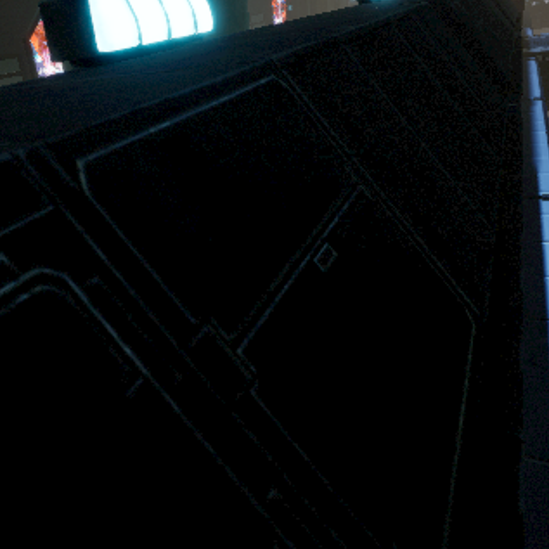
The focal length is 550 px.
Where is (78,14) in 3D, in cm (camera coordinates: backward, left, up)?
(-218, 82, 107)

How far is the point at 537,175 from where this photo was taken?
750 centimetres

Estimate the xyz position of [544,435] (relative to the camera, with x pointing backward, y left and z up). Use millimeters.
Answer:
(-3334, -1399, -878)

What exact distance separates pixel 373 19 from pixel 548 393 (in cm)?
239

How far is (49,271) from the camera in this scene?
2.06 feet

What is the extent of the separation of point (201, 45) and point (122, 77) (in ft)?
4.41

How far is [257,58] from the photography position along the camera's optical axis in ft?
5.23

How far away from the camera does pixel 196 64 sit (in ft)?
5.46

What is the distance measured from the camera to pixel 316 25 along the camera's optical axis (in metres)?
3.22

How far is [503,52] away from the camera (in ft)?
20.2

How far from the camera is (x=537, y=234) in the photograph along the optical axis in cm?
585

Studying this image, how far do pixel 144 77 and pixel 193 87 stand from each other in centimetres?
47

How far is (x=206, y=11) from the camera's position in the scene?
10.2ft

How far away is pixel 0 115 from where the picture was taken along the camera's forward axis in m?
1.09

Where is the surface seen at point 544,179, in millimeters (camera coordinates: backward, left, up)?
(-7350, -3061, 1121)
